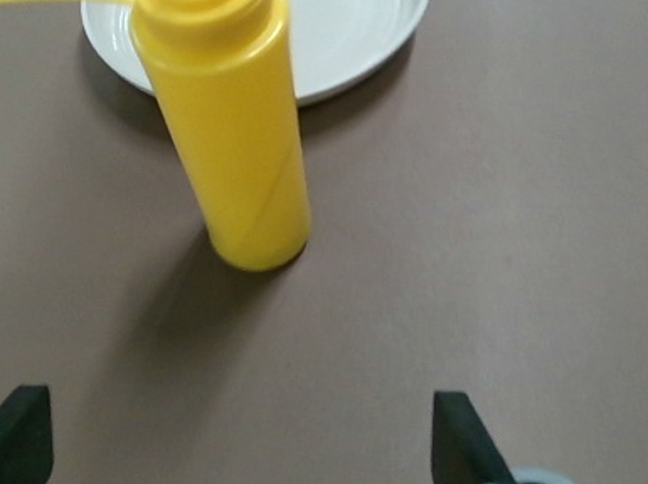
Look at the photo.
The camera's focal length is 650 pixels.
[request] gripper axis vs the yellow bottle at (209, 5): inside 0.05 meters? True or false?
[reply] false
[request] Please report the distance between the lens and the yellow bottle at (209, 5). Answer in a sentence.
[reply] From the lens, the yellow bottle at (209, 5) is about 0.172 meters away.
